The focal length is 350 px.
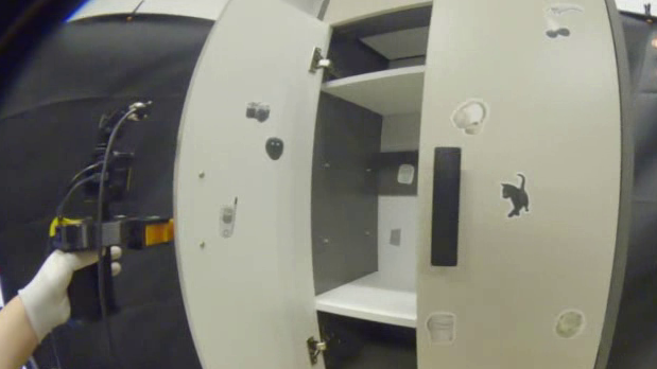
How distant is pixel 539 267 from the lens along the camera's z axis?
0.336 m

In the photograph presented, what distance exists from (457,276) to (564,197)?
0.571ft

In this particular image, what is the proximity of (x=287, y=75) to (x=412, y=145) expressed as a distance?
14.42 inches

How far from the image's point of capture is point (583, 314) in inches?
11.76

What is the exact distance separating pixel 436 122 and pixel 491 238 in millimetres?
183

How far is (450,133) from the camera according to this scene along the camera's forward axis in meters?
0.411

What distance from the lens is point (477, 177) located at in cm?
38.6

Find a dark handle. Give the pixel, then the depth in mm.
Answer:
[446, 205], 383 mm

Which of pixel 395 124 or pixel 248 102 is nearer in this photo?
pixel 248 102

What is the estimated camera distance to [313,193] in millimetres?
625

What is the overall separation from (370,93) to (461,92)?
0.283m

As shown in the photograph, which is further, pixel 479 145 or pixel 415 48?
pixel 415 48

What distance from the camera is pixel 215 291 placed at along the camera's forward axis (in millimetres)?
438

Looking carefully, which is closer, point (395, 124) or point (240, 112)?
point (240, 112)

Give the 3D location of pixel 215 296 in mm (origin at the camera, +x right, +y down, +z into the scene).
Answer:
(-166, 155, 435)

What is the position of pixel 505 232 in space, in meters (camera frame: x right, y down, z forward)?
(0.209, 0.061, 0.361)

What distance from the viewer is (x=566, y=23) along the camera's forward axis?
34.9 centimetres

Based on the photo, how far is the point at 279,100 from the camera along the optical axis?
0.549m
